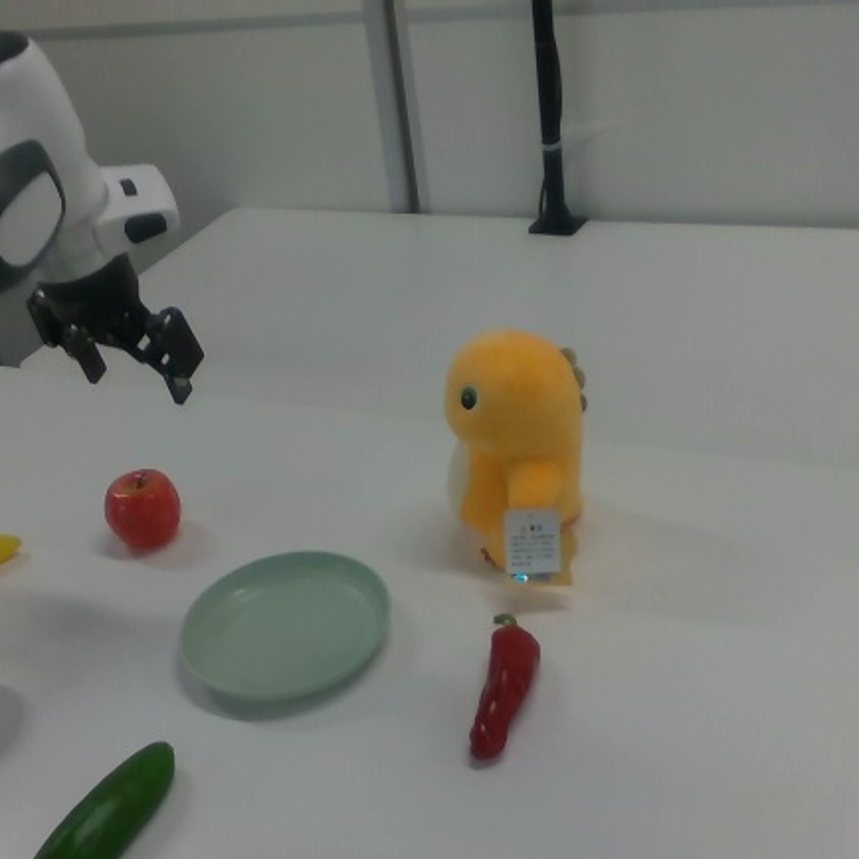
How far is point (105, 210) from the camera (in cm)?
91.1
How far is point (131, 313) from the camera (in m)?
0.987
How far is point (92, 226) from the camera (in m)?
0.905
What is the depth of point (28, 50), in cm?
81.7
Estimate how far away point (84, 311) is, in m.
0.962
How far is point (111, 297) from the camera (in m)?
0.963
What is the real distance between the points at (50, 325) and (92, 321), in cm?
9.3
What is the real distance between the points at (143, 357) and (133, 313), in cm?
4.2
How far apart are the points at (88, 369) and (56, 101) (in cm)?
29.8
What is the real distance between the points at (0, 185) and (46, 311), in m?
0.250
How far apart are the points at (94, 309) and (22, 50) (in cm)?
21.5
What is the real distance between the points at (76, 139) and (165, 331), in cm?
17.6
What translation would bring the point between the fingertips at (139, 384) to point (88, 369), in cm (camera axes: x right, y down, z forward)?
-4.6, -1.4, -0.4
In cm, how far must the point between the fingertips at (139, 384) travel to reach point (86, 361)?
5.1
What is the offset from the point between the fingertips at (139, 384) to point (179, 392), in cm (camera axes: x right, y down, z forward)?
4.1, 0.9, -3.1
